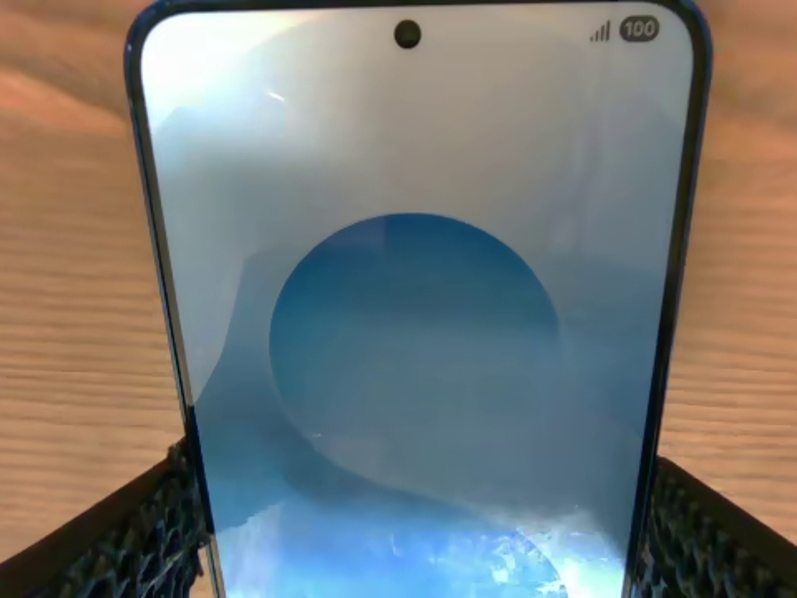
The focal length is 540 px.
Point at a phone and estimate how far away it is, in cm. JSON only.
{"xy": [420, 158], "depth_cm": 7.0}
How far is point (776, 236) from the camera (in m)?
0.13
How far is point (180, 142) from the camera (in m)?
0.07
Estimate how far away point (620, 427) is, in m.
0.08
